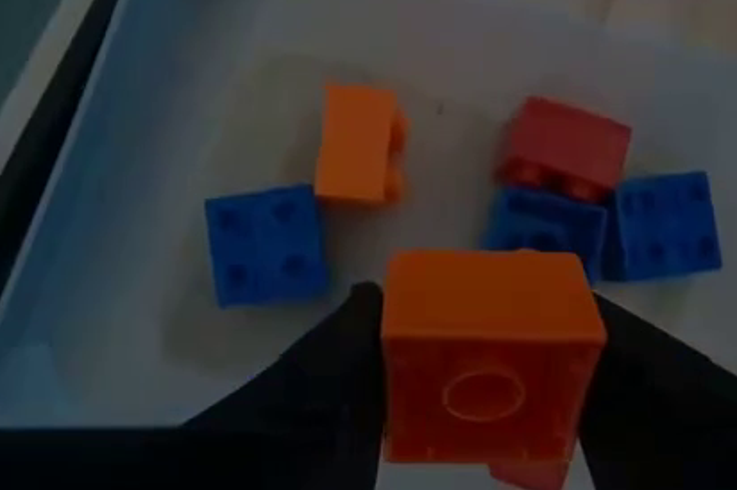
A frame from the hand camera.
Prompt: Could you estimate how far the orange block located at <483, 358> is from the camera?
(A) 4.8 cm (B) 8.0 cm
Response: B

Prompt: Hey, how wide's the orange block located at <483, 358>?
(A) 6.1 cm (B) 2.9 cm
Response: B

